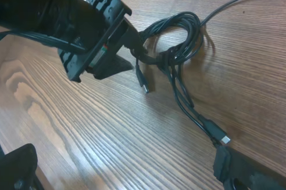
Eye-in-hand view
At what distance from the camera does the silver-tipped plug located at (223, 139) appear? Give it in cm. A rough figure will do. Write numbers in words.
Twenty-two centimetres
side-to-side offset of the silver-tipped plug located at (223, 139) from fingertips
Give it in cm. A rough figure will do. Write numbers in words.
Right by eleven centimetres
